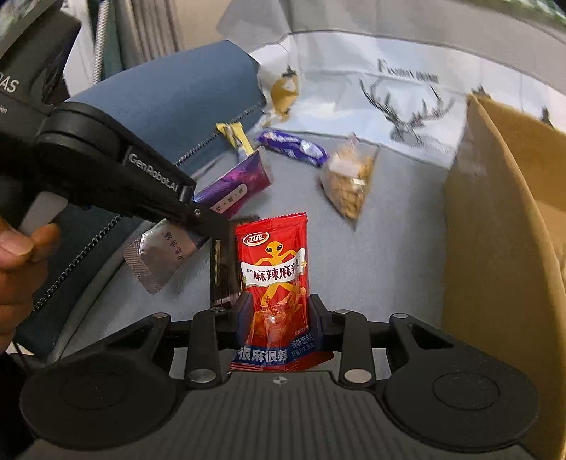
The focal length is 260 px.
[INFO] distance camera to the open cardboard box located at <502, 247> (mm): 109
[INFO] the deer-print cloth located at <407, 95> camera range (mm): 420
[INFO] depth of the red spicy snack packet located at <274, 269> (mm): 149
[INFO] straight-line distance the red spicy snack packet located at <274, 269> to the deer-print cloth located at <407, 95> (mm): 473
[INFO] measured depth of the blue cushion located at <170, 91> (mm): 277
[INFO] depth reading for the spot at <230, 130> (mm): 358
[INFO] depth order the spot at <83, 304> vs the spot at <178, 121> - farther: spot at <178, 121>
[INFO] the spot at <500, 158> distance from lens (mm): 126
